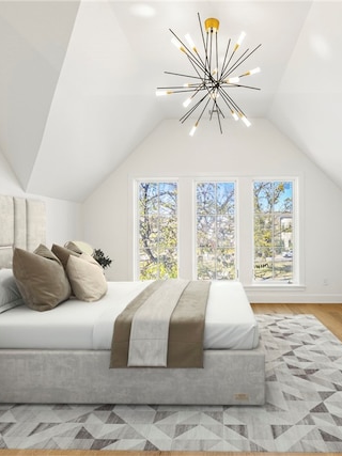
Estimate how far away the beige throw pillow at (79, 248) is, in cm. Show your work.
Edges: (65, 243), (94, 252)
Real span ~ 36.0 cm
Span in pixels = sqrt((94 - 65)**2 + (252 - 243)**2) = 30 px
Focal length ~ 340 px
Distance = focal length * real span / span in pixels = 340 * 36.0 / 30 = 408.0 cm
